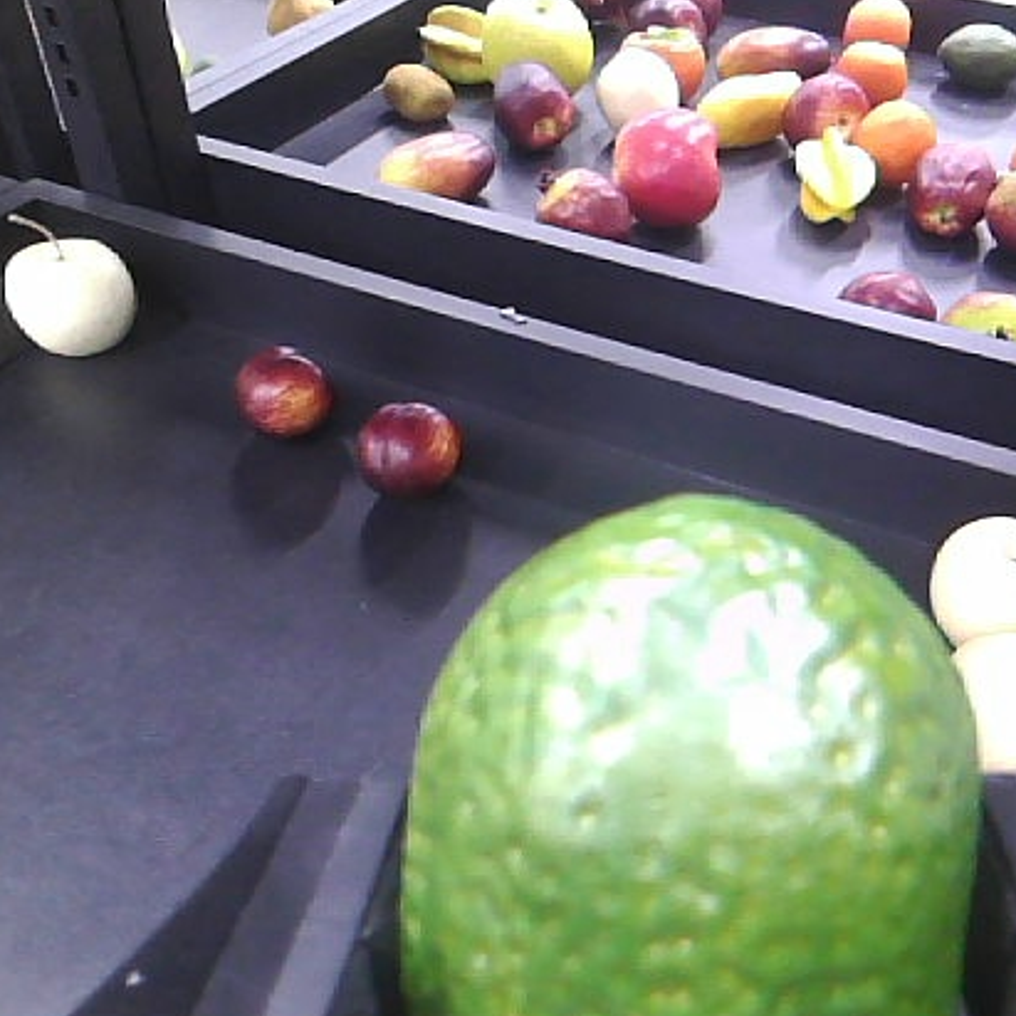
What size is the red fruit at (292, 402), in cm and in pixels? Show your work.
Physical size ≈ 6.0 cm
Edge pixels: (249, 359), (317, 427)
Apparent size = √((317 - 249)² + (427 - 359)²) = 96 px
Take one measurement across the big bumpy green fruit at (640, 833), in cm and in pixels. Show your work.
Physical size ≈ 5.2 cm
Edge pixels: (409, 833), (975, 833)
Apparent size = 975 - 409 = 566 px
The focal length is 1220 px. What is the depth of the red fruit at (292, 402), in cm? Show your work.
Depth = focal length · physical size / apparent size = 1220 · 6.0 / 96 = 76.2 cm
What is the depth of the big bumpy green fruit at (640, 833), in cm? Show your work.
Depth = focal length · physical size / apparent size = 1220 · 5.2 / 566 = 11.2 cm
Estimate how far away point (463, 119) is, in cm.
121.7
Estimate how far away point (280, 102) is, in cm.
114.2
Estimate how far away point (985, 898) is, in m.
0.11
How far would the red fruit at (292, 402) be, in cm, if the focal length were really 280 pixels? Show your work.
Depth = focal length · physical size / apparent size = 280 · 6.0 / 96 = 17.5 cm
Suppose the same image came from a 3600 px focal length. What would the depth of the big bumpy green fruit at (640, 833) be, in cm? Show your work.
Depth = focal length · physical size / apparent size = 3600 · 5.2 / 566 = 33.1 cm
